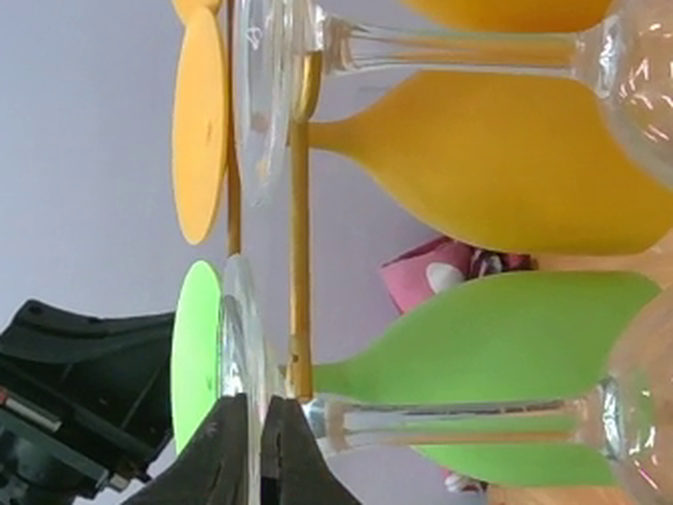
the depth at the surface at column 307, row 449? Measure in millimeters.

I'd estimate 112 millimeters.

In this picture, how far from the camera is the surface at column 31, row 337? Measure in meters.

I'd estimate 0.436 meters.

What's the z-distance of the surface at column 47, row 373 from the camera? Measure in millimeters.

I'd estimate 431 millimeters.

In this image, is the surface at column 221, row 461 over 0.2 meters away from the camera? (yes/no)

No

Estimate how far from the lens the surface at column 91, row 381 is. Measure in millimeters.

About 434 millimeters from the camera.

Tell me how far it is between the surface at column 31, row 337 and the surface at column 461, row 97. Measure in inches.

My estimate is 10.2 inches.

